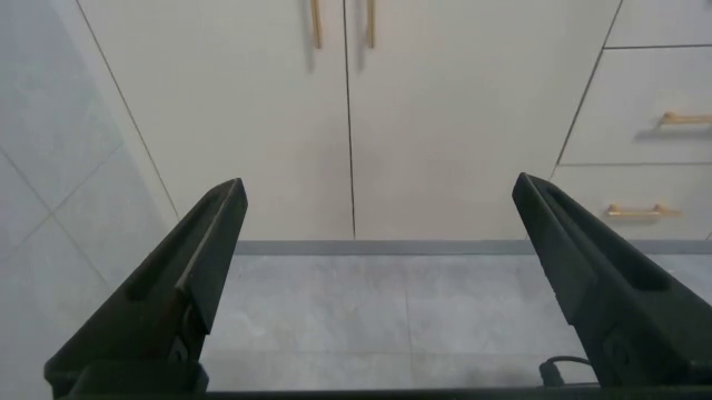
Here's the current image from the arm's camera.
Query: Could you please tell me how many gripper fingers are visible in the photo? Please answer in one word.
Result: Two
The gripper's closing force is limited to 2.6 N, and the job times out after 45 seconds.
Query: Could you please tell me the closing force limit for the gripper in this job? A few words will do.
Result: 2.6 N
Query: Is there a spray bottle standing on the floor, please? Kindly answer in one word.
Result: No
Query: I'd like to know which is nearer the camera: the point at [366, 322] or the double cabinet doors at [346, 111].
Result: The double cabinet doors at [346, 111]
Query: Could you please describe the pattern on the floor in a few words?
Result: Pale grey tiles with thin joint lines
